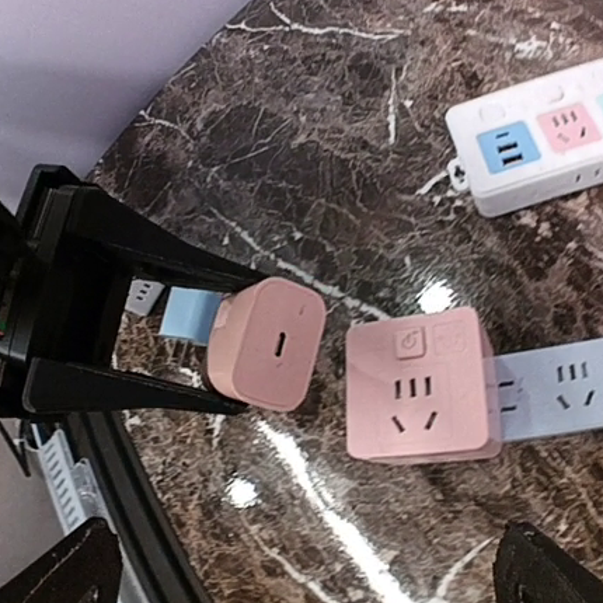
Is a rightward sweep from the image centre the one that risks meeting the long white power strip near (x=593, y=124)?
A. no B. yes
Answer: B. yes
Which direction should a lid resting on the pink socket cube near (x=269, y=324) be shifted in the image to cover the long white power strip instead, right or left?
A. right B. left
Answer: A. right
If depth is the z coordinate along the optical axis, pointing away from the lens, is the depth of the pink socket cube near (x=269, y=324) higher than that of the long white power strip?
A. yes B. no
Answer: B. no
